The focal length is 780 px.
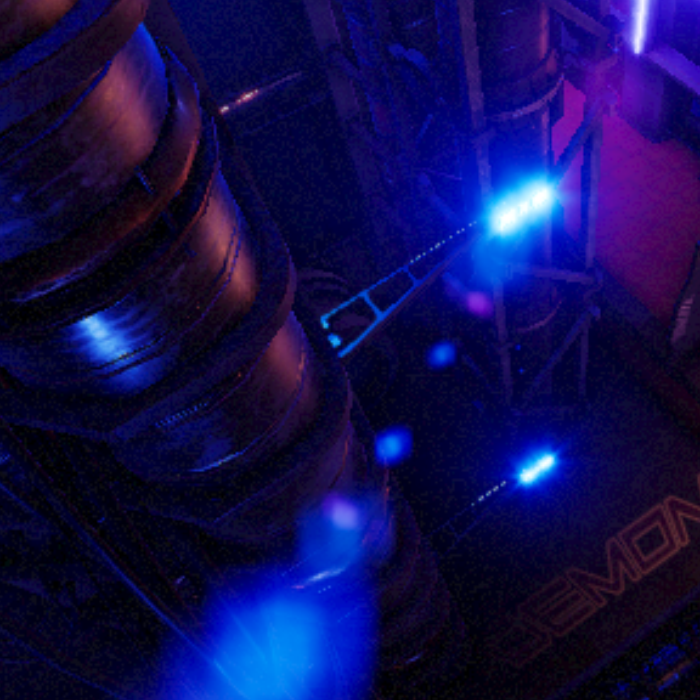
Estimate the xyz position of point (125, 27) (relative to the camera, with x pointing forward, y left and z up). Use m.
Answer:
(3.13, 0.84, 1.21)

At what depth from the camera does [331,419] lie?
593 cm

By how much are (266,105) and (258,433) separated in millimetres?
9934

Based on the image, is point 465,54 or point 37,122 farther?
point 465,54

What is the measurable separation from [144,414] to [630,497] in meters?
14.2

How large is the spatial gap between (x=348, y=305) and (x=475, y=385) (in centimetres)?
1065

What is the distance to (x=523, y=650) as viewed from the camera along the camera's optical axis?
15107 mm

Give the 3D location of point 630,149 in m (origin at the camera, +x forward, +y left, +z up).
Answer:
(18.82, -6.93, 4.87)

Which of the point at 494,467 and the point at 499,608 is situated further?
the point at 494,467

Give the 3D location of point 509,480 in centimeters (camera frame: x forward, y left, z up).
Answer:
(1572, -332, -273)

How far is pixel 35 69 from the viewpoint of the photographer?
296 centimetres

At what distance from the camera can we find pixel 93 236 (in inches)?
145

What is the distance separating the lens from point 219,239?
4.50 meters

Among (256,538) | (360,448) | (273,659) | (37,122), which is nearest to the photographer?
(37,122)

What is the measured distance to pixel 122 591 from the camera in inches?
362

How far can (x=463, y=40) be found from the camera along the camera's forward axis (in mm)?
8657

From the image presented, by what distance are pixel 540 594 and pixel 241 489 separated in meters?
11.7

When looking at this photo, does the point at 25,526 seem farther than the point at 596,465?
No

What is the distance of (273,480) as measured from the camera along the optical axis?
5779 millimetres

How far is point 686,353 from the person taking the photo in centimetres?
1518

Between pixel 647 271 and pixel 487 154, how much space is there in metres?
8.34

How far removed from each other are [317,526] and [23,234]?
13.8ft

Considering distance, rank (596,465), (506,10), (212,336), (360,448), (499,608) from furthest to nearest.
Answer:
(596,465) > (499,608) > (506,10) > (360,448) > (212,336)
